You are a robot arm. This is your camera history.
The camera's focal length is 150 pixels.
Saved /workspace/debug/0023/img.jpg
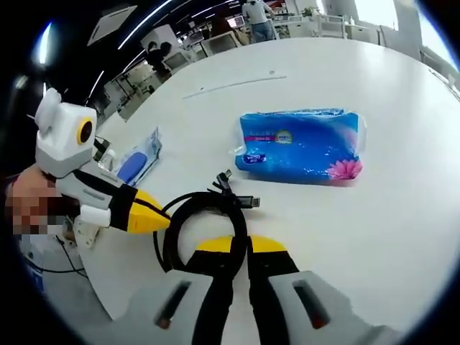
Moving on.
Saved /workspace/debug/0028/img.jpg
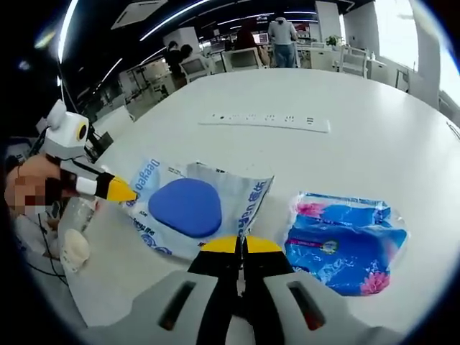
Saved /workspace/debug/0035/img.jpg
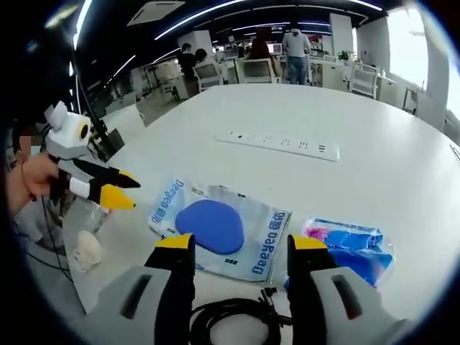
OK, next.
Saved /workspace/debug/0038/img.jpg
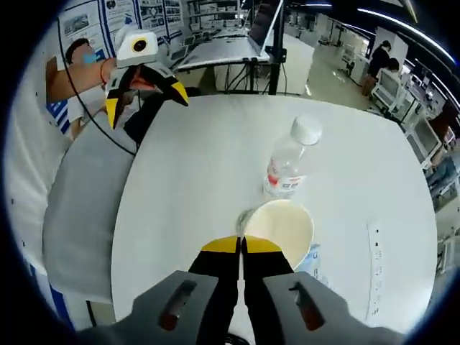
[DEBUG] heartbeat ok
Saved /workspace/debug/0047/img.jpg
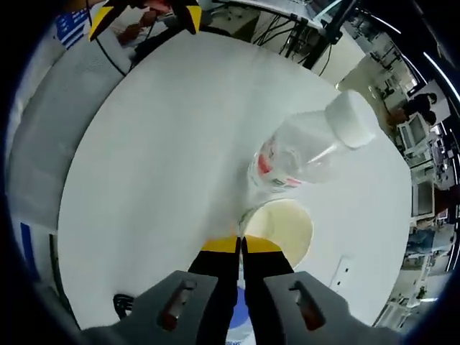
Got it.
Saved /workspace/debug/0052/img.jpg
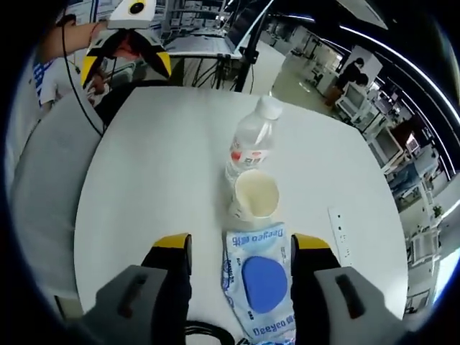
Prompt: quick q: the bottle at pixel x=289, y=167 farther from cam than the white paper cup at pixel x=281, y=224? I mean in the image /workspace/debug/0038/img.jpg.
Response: Yes

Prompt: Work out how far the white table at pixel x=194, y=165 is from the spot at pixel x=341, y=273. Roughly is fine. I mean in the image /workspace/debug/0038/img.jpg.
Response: Roughly 385 mm

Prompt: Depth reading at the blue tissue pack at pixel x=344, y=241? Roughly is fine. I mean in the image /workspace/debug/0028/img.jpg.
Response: Roughly 102 mm

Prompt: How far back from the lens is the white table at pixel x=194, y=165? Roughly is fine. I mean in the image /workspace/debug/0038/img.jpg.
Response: Roughly 320 mm

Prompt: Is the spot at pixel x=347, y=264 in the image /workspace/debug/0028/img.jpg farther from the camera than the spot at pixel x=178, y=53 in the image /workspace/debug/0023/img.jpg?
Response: No

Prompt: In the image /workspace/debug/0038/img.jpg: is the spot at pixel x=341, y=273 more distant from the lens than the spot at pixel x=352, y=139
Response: No

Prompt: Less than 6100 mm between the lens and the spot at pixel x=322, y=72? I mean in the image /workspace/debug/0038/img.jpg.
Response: Yes

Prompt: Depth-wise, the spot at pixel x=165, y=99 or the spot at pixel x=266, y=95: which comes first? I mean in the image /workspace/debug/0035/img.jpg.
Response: The spot at pixel x=266, y=95

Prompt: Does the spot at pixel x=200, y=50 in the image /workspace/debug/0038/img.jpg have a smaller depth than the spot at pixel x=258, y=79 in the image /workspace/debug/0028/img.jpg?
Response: Yes

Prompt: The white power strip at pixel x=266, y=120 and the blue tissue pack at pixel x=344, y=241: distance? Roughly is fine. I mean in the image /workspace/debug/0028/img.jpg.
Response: Roughly 261 mm

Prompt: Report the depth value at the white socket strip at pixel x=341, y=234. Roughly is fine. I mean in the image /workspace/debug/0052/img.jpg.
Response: Roughly 286 mm

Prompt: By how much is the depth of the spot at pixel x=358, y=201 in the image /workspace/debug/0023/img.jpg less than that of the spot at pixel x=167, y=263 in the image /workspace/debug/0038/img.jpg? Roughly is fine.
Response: 104 mm

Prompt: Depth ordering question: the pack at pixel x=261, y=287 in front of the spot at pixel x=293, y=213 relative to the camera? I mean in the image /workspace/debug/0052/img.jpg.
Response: Yes

